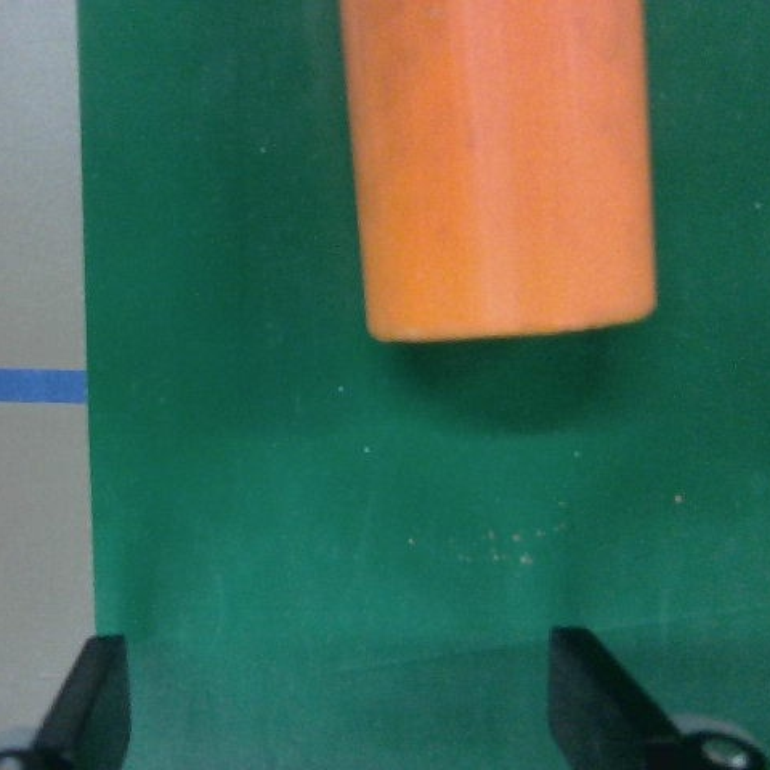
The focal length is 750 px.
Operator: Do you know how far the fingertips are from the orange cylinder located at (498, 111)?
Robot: Approximately 11.4 centimetres.
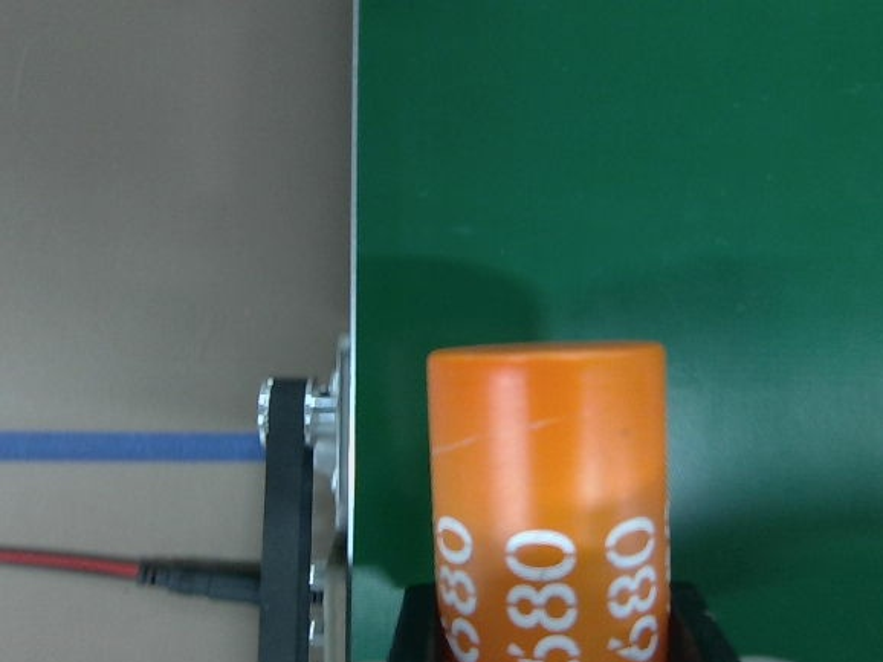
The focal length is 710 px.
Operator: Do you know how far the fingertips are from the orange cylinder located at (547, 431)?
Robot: Approximately 7.0 centimetres.
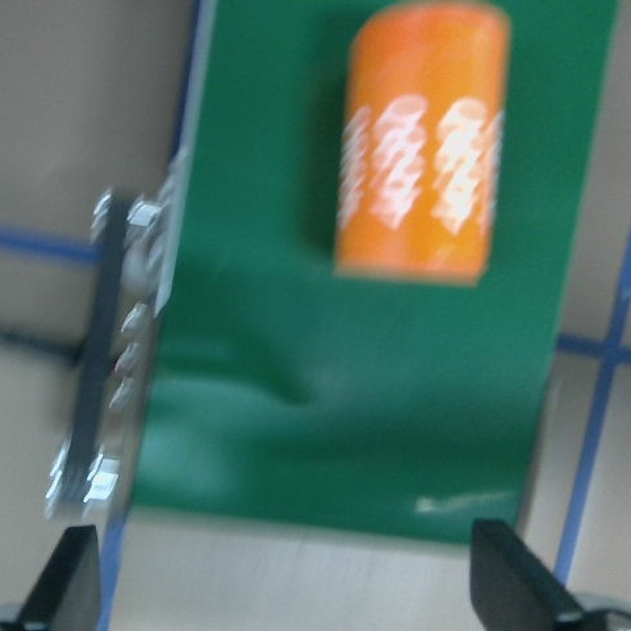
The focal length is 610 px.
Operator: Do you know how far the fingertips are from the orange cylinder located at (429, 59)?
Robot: Approximately 15.7 centimetres.
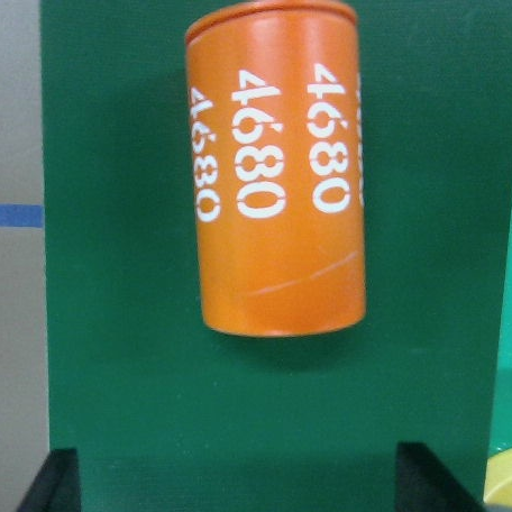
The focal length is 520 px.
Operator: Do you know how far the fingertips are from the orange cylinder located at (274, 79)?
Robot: Approximately 10.9 centimetres.
